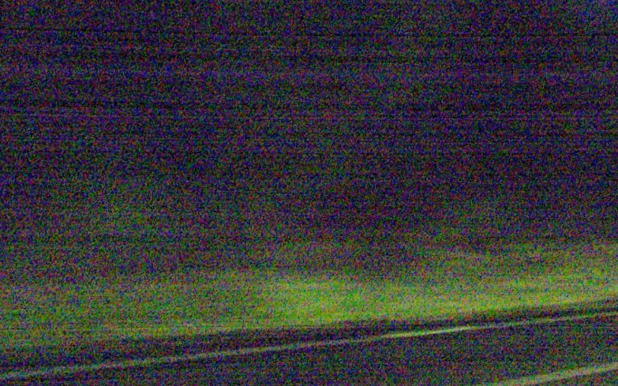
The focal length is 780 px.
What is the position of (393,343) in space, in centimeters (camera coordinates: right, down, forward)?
(114, 194, 1041)

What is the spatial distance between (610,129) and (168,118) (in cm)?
1360

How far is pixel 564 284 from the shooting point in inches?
749

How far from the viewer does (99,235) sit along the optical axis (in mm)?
15151

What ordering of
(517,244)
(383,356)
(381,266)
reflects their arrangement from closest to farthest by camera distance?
(383,356)
(381,266)
(517,244)

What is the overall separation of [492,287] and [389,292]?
2.94m

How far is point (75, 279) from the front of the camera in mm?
13711

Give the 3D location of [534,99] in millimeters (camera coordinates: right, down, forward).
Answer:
(7398, -3002, 25019)

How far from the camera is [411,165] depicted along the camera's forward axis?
20.0 meters

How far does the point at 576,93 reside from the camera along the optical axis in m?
24.8

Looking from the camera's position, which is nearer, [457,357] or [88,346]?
[457,357]

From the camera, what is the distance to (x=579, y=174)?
986 inches

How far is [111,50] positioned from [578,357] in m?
9.74

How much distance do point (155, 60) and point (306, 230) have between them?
4.64 meters

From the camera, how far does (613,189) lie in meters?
24.2

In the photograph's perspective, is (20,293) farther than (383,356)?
Yes

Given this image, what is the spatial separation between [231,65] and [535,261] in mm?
9888

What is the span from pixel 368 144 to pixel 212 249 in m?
5.26

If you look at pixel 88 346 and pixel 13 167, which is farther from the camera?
pixel 13 167

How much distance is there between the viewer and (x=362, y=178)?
1932 cm

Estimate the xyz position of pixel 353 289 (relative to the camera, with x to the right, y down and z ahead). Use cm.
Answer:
(94, 189, 1600)

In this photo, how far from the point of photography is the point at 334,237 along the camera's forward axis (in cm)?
1794

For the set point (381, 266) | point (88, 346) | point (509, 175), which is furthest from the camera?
point (509, 175)
